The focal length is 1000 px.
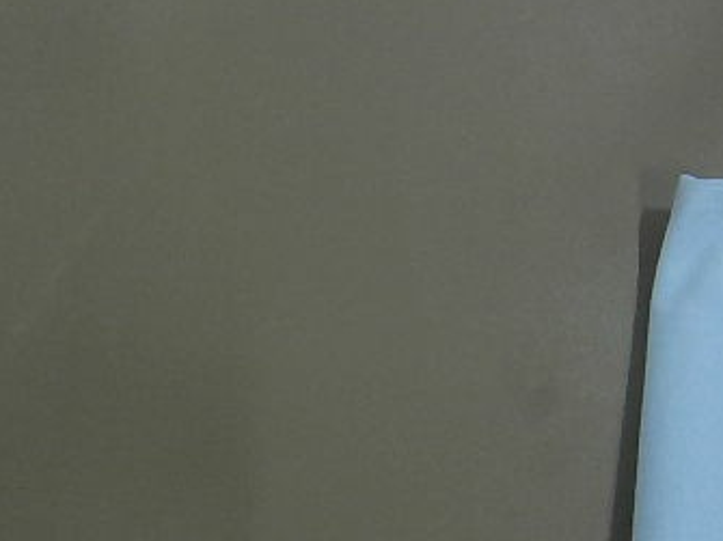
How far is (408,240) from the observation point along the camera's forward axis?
321 millimetres

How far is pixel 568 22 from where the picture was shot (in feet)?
1.197

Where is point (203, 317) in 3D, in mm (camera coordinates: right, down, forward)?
(-47, 14, 299)

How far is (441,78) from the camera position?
34.7cm

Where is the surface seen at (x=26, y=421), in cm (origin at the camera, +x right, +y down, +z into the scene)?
(-9.4, 4.2, 27.8)

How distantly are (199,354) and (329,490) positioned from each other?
0.055 meters

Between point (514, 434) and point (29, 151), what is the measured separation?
17.2 cm

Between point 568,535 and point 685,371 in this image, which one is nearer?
point 568,535

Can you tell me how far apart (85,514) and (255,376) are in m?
0.062

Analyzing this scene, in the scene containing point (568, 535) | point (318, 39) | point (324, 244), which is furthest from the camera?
point (318, 39)

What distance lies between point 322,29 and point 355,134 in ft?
0.136

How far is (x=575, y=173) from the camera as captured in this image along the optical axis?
13.41 inches

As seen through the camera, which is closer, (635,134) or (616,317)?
(616,317)

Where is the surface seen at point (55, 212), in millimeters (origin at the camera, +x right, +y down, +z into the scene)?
(-93, -18, 304)

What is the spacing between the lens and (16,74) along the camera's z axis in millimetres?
321

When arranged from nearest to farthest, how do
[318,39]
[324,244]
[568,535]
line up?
[568,535] < [324,244] < [318,39]

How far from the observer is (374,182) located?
327mm

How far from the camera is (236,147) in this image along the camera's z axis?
0.323 meters

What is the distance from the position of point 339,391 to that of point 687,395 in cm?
10.9

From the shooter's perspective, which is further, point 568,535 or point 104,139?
point 104,139

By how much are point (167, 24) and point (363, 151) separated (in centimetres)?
7.8

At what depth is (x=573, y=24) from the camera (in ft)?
1.197

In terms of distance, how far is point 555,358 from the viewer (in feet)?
1.026
